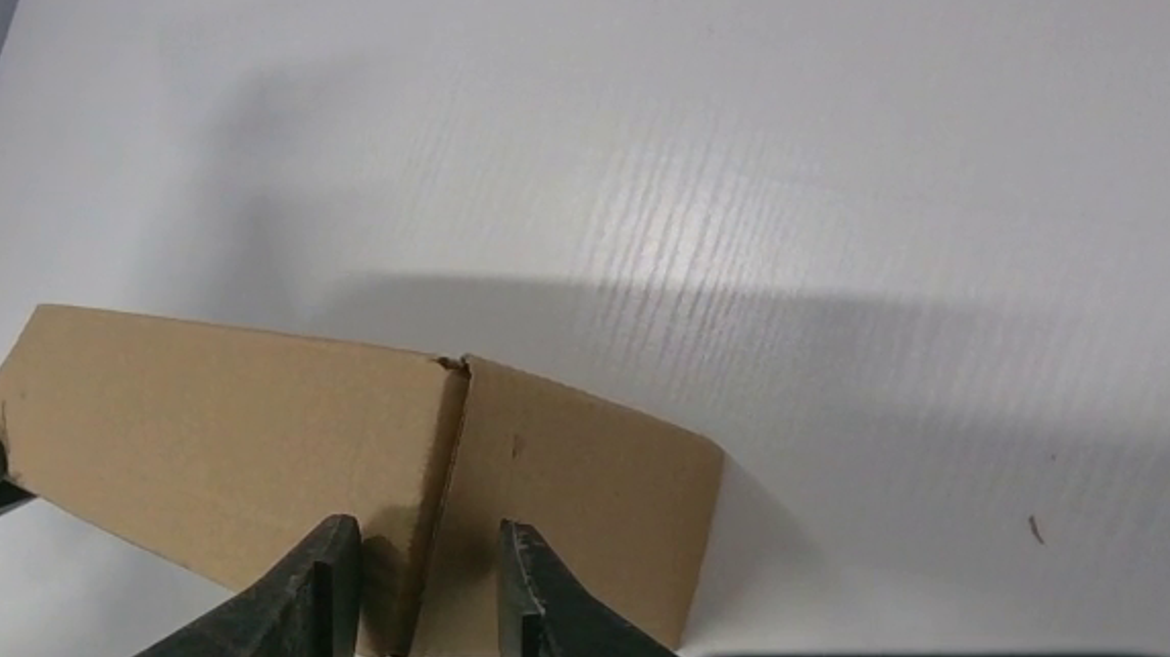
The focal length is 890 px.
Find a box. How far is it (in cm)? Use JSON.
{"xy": [199, 435], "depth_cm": 19.0}
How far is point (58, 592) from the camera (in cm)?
40.6
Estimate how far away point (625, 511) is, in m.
0.180
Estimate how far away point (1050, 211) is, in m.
0.175
